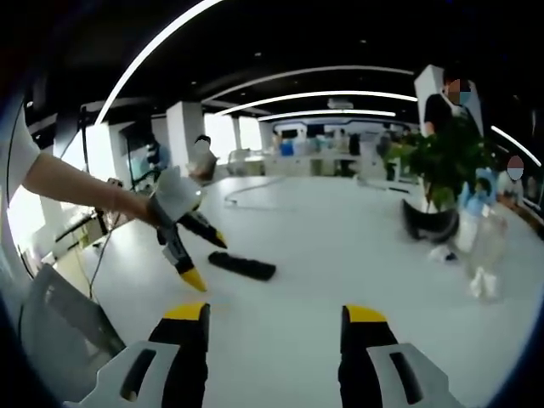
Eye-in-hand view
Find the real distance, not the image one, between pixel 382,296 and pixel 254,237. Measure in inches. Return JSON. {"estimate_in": 12.7}
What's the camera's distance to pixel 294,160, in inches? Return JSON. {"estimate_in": 103.2}
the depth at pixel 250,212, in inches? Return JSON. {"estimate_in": 24.4}
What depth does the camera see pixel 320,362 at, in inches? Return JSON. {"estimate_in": 6.2}
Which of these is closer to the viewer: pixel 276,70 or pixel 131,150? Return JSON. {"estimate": "pixel 131,150"}
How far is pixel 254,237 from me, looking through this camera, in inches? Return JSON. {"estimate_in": 17.8}
